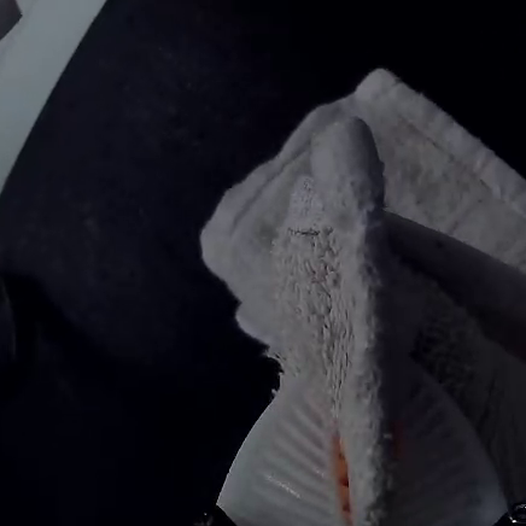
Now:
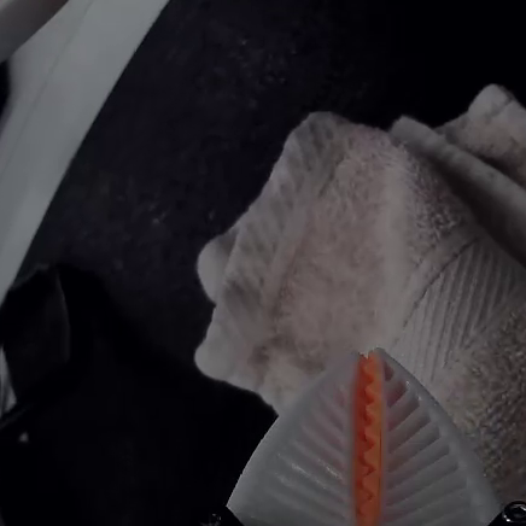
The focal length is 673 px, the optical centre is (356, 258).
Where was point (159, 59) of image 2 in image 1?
[88, 72]
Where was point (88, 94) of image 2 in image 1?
[23, 109]
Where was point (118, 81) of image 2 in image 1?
[51, 95]
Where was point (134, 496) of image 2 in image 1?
[83, 481]
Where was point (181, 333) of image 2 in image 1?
[117, 323]
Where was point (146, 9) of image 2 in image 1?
[74, 25]
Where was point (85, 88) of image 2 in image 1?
[19, 104]
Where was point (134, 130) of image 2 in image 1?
[66, 140]
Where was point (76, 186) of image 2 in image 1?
[15, 196]
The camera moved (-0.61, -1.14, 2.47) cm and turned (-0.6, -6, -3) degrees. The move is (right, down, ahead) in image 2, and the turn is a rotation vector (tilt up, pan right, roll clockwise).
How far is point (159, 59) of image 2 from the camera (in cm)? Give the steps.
In image 1: (88, 72)
Lens distortion: too large to triangulate
Estimated depth ≈ 38.1 cm
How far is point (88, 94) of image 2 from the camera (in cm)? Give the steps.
In image 1: (23, 109)
Lens distortion: too large to triangulate
Estimated depth ≈ 46.3 cm
